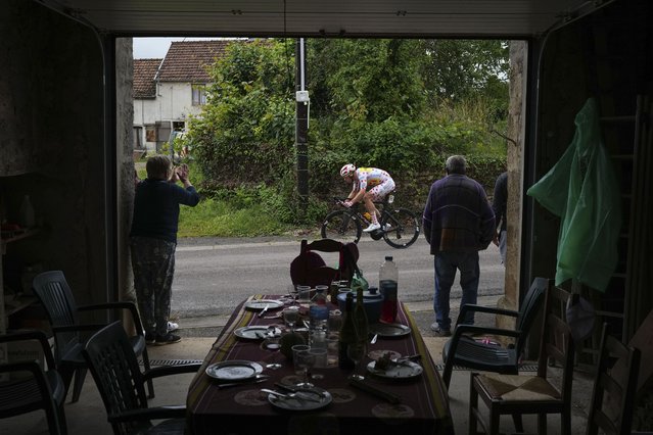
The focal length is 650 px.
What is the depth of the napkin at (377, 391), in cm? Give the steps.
Opposite edges: (349, 380), (400, 403)
True span ≈ 20.5 cm
Span in pixels = sqrt((400 - 349)^2 + (403 - 380)^2) = 56 px
Distance = focal length * true span / span in pixels = 650 * 20.5 / 56 = 237.9 cm
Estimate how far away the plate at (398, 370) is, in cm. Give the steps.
Opposite edges: (367, 370), (422, 370)
True span ≈ 22.1 cm
Span in pixels = 422 - 367 = 55 px
Distance = focal length * true span / span in pixels = 650 * 22.1 / 55 = 261.2 cm
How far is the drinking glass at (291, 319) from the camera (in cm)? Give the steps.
Opposite edges: (291, 306), (291, 330)
True span ≈ 11.9 cm
Span in pixels = 330 - 306 = 24 px
Distance = focal length * true span / span in pixels = 650 * 11.9 / 24 = 322.3 cm
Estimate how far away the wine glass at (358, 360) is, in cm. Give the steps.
Opposite edges: (358, 341), (356, 379)
True span ≈ 15.8 cm
Span in pixels = sqrt((358 - 356)^2 + (379 - 341)^2) = 38 px
Distance = focal length * true span / span in pixels = 650 * 15.8 / 38 = 270.3 cm
